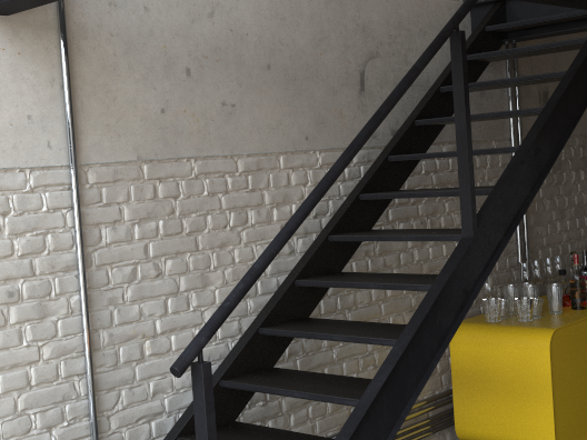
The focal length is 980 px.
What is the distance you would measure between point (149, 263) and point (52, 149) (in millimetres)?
631

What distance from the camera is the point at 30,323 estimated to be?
339 cm

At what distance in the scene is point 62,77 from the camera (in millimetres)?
3482

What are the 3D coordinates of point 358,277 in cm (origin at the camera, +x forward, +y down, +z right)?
(411, 24, 26)

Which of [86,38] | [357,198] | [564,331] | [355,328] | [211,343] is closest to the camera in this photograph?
[86,38]

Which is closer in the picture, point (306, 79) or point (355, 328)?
point (355, 328)

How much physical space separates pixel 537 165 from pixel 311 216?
101 cm

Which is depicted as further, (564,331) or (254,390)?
(564,331)

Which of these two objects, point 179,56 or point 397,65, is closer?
point 179,56

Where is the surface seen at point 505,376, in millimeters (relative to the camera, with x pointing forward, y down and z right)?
(5083, 783, 1053)

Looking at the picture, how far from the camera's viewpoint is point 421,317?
3588 millimetres

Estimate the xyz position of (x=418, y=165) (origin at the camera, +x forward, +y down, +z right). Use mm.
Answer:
(5284, -291, 653)

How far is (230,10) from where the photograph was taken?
4.19 metres

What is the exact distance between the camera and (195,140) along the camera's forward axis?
4.02 meters

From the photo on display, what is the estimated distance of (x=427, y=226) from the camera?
211 inches

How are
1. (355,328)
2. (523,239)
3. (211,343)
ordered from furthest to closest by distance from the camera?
(523,239), (211,343), (355,328)

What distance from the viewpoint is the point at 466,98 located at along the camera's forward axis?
3.84m

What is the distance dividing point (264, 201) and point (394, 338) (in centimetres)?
104

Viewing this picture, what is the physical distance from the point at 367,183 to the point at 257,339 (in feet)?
3.27

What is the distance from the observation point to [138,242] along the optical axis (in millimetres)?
3787

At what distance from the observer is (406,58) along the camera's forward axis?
17.1ft

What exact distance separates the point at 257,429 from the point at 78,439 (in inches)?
26.1

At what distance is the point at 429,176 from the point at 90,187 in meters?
2.30
